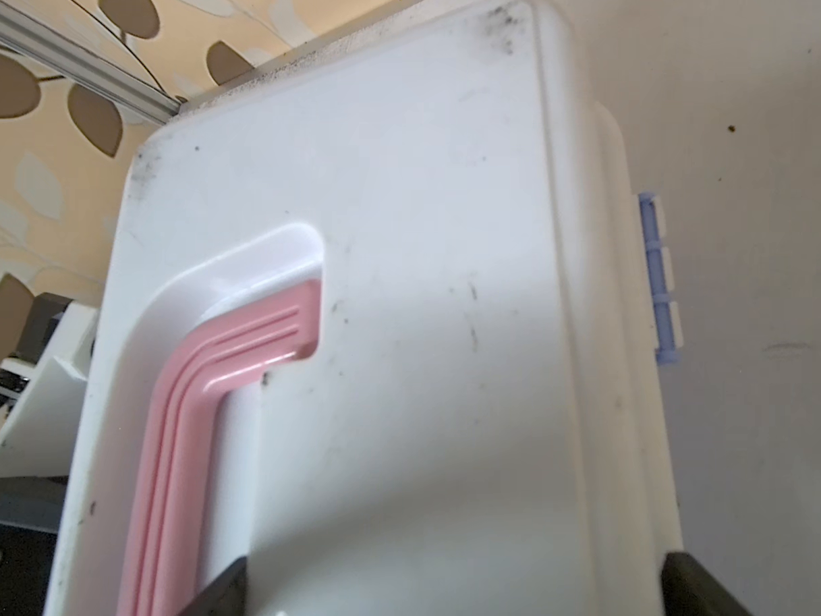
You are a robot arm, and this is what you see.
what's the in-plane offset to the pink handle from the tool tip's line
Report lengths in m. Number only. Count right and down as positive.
(-0.052, -0.036)
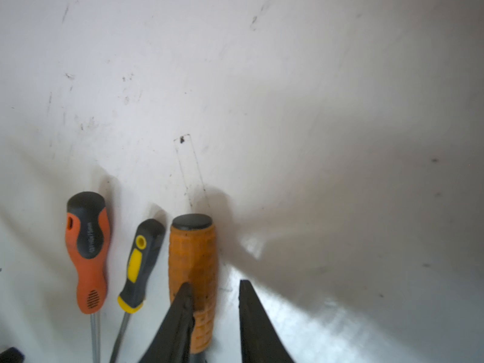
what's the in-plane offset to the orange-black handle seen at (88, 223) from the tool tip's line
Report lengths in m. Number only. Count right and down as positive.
(-0.082, -0.002)
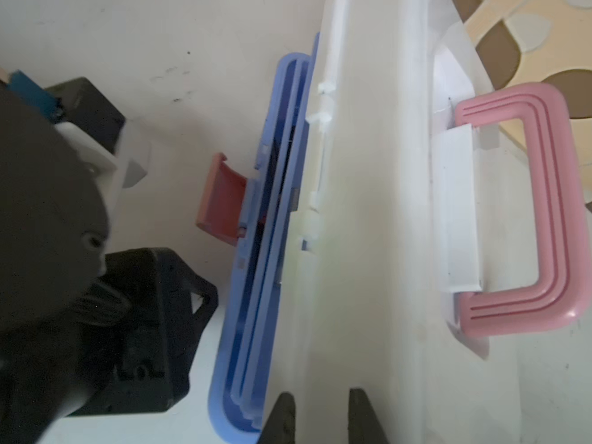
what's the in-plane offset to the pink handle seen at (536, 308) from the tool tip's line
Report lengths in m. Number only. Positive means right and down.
(0.088, -0.009)
